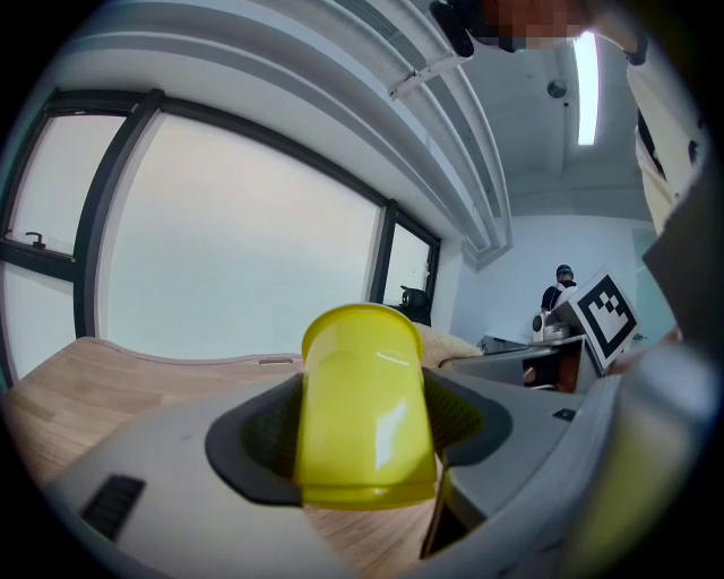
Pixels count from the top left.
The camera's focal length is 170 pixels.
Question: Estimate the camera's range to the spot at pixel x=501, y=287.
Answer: 77 in

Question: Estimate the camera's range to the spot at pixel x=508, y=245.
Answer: 76 in

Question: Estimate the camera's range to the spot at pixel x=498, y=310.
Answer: 77 in

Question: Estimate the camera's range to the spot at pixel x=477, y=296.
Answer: 87 in

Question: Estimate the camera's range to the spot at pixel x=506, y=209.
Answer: 48 in

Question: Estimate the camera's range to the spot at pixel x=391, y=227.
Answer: 50 in

